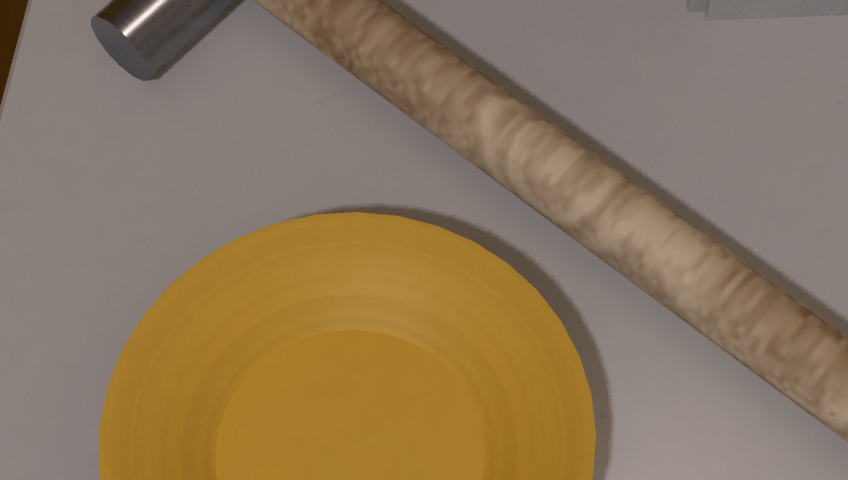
Give me the range from the camera to the point at (116, 317). Report lengths in mm. -> 585
I want to know how far the point at (333, 15) is from the camera. Report lengths in mm. -> 607
How far does the camera sit from the point at (756, 23)? Report lengths in mm. -> 632
depth from camera for the point at (485, 473)
Report lengths in mm. -> 555
the camera and the point at (42, 330) less than 1000 millimetres apart? -> yes
For this image, determine the depth of the point at (436, 119). Report lengths in mm. -> 594
The point at (485, 473) from the point at (116, 317), distance? Report lengths in mm. -> 124
what's the real distance the point at (333, 15) to the point at (42, 330)
Report lengths in mm. -> 134
